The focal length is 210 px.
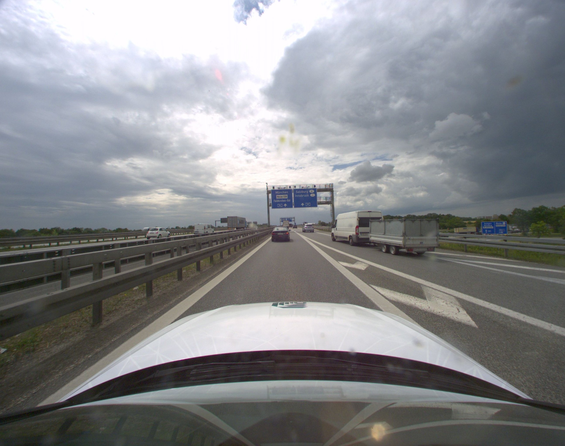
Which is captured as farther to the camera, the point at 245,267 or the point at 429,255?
the point at 429,255

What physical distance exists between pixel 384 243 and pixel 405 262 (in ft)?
9.85

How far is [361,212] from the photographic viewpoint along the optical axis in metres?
13.7

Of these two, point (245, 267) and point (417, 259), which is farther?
point (417, 259)

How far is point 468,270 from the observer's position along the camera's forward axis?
22.6 feet

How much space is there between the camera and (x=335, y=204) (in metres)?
47.8

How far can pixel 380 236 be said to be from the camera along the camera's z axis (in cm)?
1151

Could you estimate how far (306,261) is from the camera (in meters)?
8.50

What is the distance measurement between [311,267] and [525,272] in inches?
259

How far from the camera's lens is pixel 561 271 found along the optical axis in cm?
684

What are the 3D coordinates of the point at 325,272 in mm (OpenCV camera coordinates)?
(1179, 1533, 6442)

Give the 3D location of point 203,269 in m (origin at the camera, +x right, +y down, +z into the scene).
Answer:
(-2.99, 1.70, 7.64)

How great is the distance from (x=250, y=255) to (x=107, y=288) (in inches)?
292

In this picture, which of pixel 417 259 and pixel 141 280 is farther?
pixel 417 259

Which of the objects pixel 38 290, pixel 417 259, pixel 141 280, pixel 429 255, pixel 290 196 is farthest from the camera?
pixel 290 196

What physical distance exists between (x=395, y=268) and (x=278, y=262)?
13.7 feet

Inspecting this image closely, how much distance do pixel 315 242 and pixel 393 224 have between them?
7501 mm

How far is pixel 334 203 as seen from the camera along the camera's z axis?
4751 centimetres

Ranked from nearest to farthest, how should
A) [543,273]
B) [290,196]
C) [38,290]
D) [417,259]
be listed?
[38,290], [543,273], [417,259], [290,196]

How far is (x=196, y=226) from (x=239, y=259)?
84.3 ft

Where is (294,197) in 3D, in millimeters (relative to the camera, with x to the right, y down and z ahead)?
(1764, -5312, 46928)

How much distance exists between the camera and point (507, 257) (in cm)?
976

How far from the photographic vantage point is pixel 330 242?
56.5 ft
